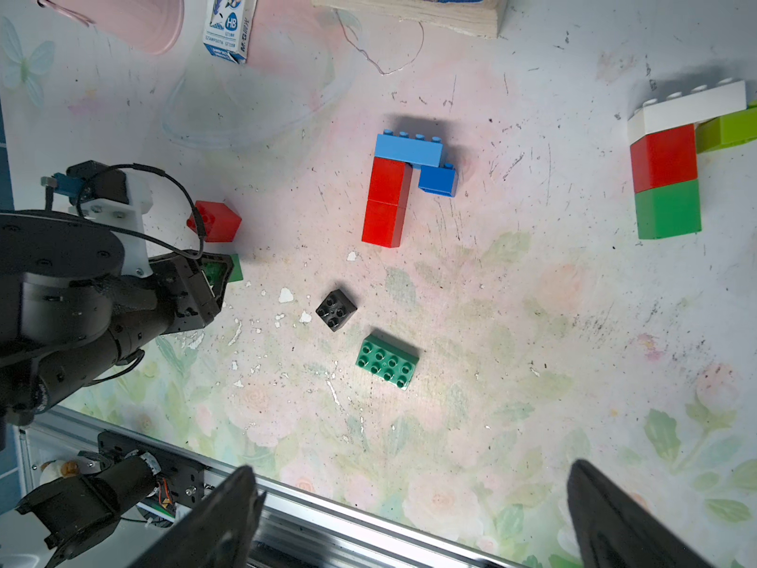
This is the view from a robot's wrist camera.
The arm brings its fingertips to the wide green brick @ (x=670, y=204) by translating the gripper 21.0 centimeters right, 3.3 centimeters up and 19.8 centimeters forward.
